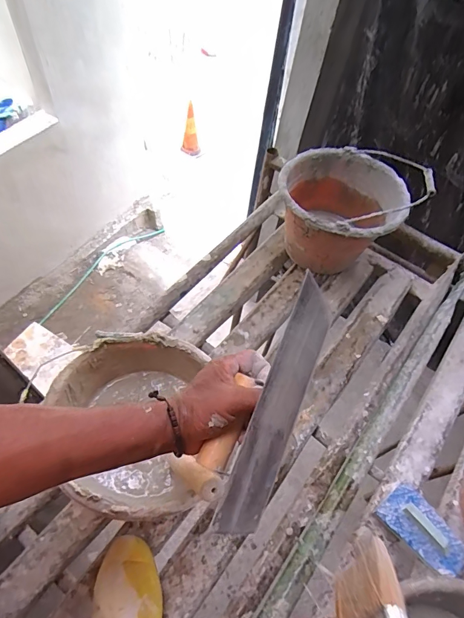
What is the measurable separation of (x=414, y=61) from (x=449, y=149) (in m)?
0.456

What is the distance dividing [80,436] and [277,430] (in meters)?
0.184

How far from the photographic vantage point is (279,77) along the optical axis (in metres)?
2.343

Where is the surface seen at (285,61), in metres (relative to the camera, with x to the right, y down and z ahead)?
(0.295, -1.373, 2.230)

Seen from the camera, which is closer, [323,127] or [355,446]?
[355,446]

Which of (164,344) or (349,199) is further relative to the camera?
(349,199)

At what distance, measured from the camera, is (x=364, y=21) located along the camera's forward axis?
1.795 metres

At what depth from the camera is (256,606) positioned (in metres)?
0.594

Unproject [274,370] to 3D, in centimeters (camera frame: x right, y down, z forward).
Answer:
(3.8, 5.7, 34.7)

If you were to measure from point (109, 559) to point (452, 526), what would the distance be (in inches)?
23.73

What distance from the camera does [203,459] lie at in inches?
14.68

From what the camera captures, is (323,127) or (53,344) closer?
(323,127)

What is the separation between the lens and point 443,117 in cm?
199.4

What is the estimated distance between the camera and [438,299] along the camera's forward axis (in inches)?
39.11

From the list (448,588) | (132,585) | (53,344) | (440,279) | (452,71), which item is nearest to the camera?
(448,588)

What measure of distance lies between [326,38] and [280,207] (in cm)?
89.3

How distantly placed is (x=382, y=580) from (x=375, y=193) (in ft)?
2.812

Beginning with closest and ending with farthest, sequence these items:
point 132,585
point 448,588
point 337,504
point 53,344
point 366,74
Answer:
point 448,588
point 132,585
point 337,504
point 366,74
point 53,344

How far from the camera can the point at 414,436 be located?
0.788 meters

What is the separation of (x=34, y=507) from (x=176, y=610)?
291 mm

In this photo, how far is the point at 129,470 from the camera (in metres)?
0.585

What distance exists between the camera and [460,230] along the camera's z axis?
2.260 metres

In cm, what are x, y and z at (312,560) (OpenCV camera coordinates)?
(13.6, 42.7, 63.5)
